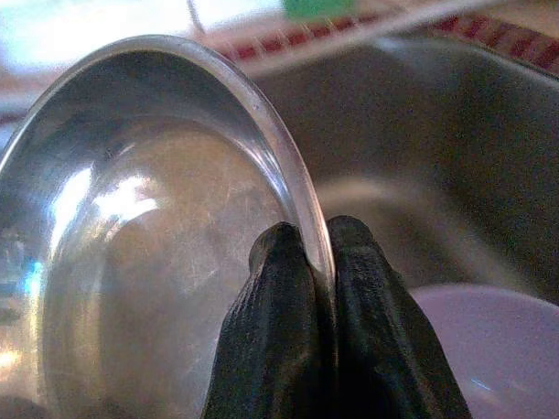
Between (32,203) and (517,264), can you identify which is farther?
(517,264)

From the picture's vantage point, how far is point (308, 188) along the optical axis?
7.6 cm

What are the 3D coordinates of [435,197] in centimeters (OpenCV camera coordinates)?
(13.5, -1.1, 31.4)

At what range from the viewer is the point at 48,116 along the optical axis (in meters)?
0.143

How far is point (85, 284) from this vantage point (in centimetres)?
16.4

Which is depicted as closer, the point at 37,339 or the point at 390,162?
the point at 37,339

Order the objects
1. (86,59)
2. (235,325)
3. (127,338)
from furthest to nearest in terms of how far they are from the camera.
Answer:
(127,338) > (86,59) > (235,325)

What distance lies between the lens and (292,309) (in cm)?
6.2

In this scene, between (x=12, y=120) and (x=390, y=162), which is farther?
(x=390, y=162)

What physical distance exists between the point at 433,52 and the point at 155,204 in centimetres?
22.4

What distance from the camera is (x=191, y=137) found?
13.5 centimetres

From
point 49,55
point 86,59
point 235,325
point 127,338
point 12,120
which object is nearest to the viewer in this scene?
point 235,325

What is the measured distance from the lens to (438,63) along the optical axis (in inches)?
10.24

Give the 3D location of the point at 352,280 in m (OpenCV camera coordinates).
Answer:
(0.014, 0.013, 0.068)

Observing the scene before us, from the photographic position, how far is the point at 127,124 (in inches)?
5.77

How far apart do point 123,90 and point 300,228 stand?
9.6 centimetres

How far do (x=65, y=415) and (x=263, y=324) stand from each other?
5.52 inches

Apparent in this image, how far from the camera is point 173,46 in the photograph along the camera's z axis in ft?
0.323

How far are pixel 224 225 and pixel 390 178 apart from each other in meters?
0.241

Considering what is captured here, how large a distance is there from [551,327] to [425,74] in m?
0.183

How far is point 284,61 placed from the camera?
260 mm

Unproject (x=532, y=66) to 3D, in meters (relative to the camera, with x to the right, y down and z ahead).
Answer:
(0.151, -0.085, 0.215)

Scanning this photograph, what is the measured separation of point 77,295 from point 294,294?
139 millimetres
